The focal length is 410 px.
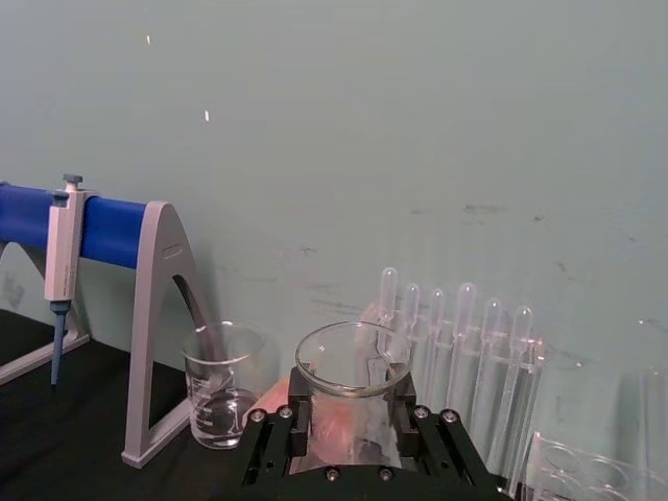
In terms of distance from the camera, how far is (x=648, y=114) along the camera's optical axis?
303mm

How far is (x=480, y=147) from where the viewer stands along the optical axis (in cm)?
35.7

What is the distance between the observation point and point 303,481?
0.336 ft

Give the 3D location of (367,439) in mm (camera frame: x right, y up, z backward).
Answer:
(13, -66, -142)

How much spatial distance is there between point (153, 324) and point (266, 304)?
134mm

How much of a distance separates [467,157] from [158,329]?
489 millimetres

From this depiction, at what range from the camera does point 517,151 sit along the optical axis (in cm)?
34.6

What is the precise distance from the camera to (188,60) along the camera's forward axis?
18.02 inches

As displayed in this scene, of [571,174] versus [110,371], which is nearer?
[571,174]

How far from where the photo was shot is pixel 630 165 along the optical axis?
316 mm

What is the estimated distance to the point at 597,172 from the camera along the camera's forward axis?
1.069 ft

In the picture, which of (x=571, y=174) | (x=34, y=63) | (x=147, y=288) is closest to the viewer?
(x=571, y=174)

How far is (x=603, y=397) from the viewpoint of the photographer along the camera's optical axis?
37.3 cm

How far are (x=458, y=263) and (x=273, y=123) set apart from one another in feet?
0.781

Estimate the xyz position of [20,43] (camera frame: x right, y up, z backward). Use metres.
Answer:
(-0.426, 0.285, -0.559)

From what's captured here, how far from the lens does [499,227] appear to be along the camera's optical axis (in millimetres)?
369

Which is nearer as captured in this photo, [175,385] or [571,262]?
[571,262]

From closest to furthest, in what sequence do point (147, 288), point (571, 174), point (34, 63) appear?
point (571, 174) → point (147, 288) → point (34, 63)

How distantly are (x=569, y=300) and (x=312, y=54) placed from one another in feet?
1.080

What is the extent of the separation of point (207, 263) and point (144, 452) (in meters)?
0.225

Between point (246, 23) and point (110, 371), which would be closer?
point (246, 23)

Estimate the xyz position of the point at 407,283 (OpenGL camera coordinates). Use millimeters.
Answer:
(78, -33, -421)

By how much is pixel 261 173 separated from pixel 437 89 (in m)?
0.206
